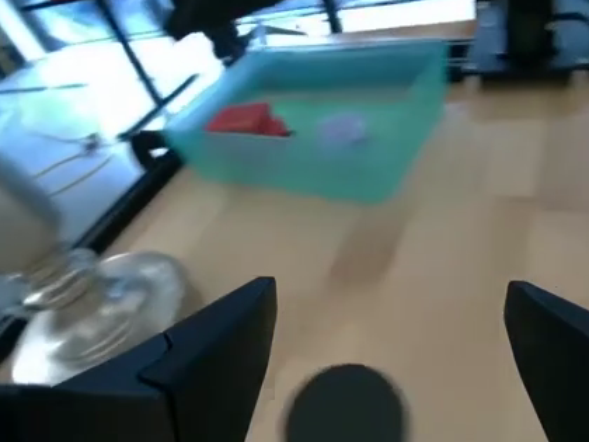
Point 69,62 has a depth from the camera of 4256 mm.
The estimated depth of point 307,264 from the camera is 366 mm.
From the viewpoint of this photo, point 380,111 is 494 mm away.
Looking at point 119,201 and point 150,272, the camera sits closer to point 150,272.
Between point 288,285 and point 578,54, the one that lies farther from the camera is point 578,54.
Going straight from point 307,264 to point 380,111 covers 218 mm.
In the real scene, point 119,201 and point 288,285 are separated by 236 mm, point to point.
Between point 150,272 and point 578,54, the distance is 446 mm.
